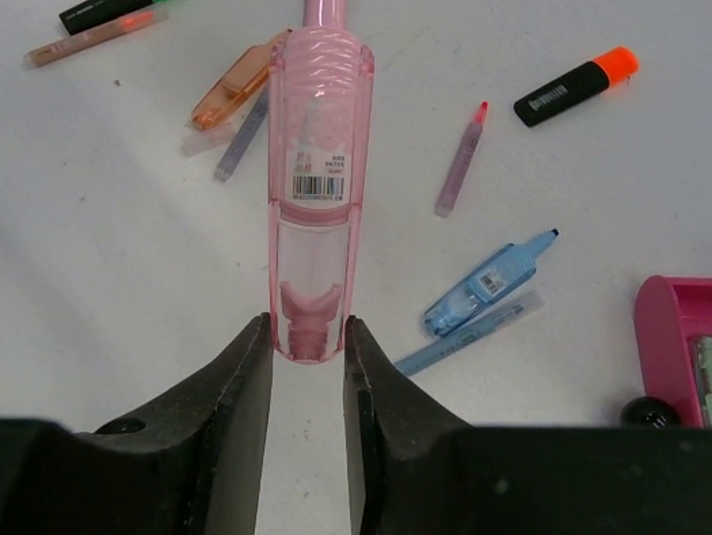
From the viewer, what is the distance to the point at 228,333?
0.339 metres

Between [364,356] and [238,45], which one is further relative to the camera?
[238,45]

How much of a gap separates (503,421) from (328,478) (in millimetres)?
112

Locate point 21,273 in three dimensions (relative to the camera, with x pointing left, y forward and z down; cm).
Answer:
(22.6, 34.5, 0.4)

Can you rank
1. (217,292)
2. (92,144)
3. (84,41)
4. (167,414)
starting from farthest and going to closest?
(84,41)
(92,144)
(217,292)
(167,414)

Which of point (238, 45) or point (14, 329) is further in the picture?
point (238, 45)

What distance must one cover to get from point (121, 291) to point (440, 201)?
0.742ft

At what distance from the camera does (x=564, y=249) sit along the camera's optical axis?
14.80 inches

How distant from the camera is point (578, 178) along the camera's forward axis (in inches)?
15.70

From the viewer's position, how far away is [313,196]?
133 millimetres

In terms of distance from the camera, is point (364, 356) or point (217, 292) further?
point (217, 292)

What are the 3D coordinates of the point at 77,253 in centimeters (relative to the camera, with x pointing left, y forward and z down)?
(19.0, 35.3, -1.0)

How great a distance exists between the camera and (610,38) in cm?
45.4

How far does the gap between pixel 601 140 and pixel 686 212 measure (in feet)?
0.262

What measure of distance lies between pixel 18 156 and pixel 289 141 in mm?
344

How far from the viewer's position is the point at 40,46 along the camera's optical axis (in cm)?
41.9

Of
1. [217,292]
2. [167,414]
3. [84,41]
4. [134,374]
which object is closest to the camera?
[167,414]

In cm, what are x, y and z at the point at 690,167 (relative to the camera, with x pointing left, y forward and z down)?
(-25.2, 40.8, -7.5)

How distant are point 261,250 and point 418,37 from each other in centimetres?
22.8

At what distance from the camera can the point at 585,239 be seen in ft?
1.245

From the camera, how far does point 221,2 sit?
0.447 meters

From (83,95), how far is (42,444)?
0.440 meters

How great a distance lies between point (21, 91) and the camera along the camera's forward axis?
1.315ft
